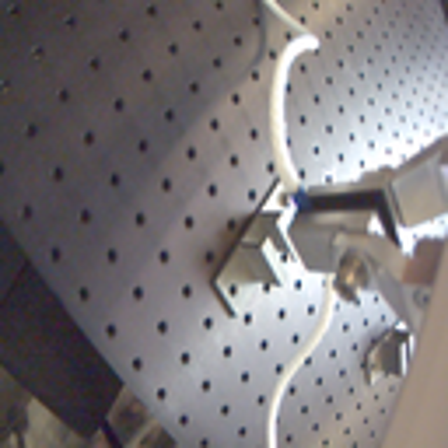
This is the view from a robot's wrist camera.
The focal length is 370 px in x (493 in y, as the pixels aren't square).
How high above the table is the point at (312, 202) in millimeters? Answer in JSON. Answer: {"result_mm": 119}
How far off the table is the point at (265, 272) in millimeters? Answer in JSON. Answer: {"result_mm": 18}
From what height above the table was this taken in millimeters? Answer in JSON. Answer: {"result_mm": 215}
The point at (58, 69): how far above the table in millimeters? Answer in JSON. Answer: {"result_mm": 0}
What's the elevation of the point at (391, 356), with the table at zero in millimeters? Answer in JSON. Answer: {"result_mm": 16}
